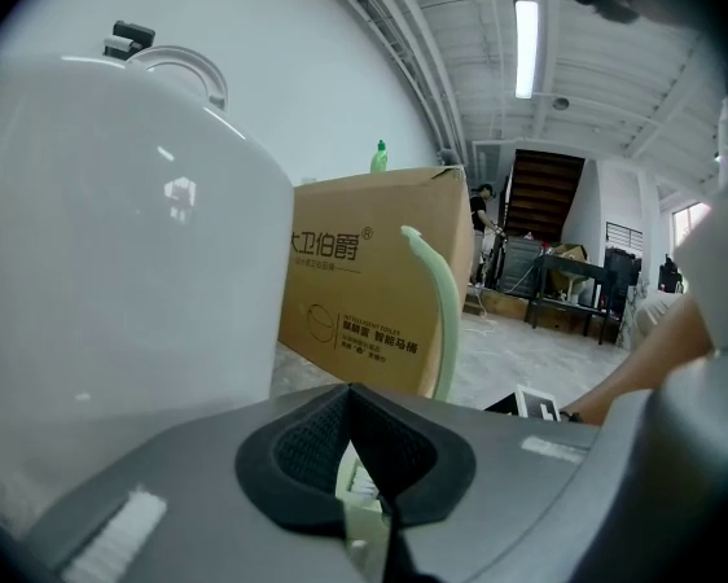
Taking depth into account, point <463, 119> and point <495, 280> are 2.60 meters apart.
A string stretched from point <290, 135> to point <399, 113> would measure 1.54 meters.
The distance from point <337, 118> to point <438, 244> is 1.17 meters.
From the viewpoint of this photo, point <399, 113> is 1.59 meters away.
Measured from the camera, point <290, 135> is 0.77 meters away.
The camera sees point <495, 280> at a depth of 2.96 meters.
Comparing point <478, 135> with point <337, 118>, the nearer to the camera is point <337, 118>.
